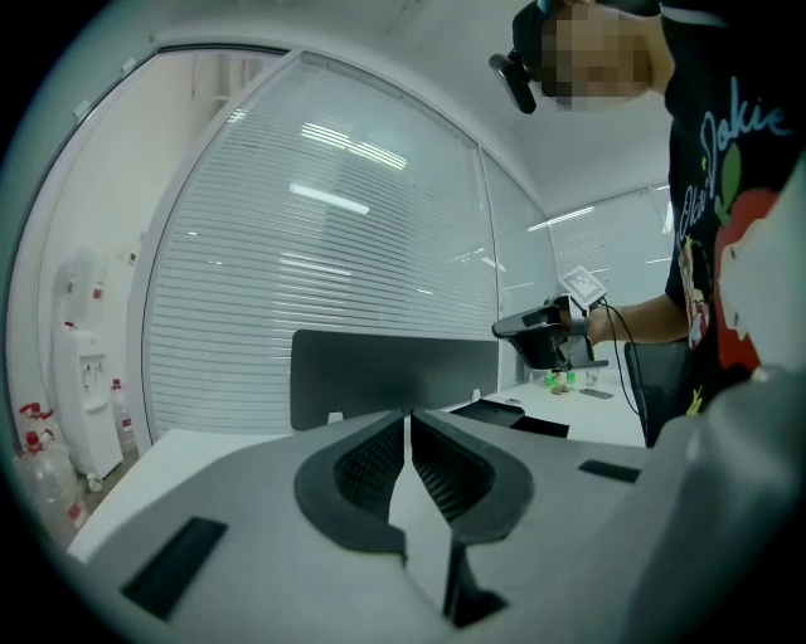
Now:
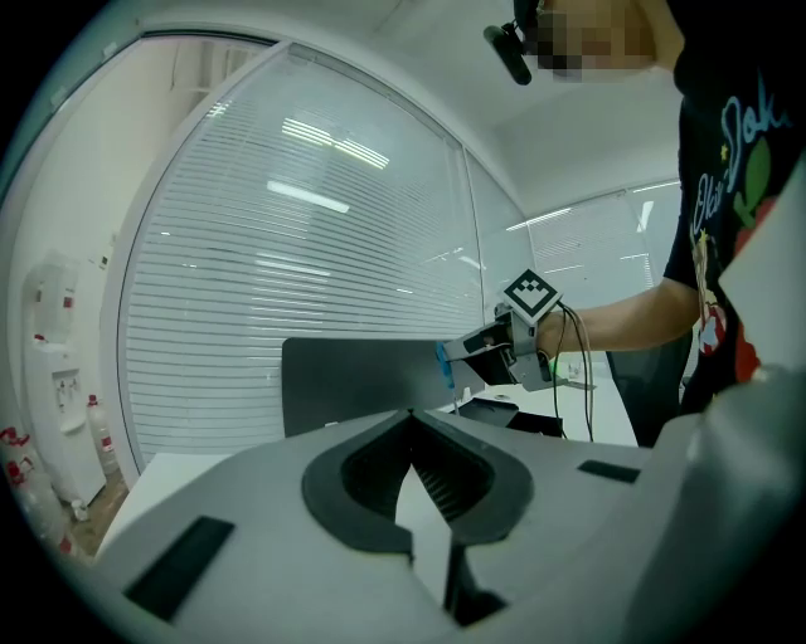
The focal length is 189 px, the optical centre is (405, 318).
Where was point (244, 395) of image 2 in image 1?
[264, 382]
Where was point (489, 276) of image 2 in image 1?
[507, 277]
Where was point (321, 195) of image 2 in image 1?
[340, 196]
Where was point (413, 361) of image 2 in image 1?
[426, 359]
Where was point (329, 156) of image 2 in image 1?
[347, 158]
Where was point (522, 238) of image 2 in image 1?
[543, 238]
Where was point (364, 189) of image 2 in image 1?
[382, 191]
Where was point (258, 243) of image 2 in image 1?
[281, 243]
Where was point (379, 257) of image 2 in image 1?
[396, 256]
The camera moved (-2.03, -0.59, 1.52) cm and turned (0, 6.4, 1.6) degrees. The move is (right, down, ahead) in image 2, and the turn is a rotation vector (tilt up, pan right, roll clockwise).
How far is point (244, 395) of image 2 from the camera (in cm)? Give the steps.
Same point in image 1: (264, 382)
Lens distortion: too large to triangulate
Estimated depth ≈ 30.4 cm
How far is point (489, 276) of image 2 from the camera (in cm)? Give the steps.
Same point in image 1: (507, 277)
Lens distortion: small
With the camera's turn undone = (507, 277) rotated by (0, -6.4, -1.6) degrees = (480, 277)
Disparity in x = 480 - 489 = -9 px, too small to triangulate
Estimated depth ≈ 100.1 cm
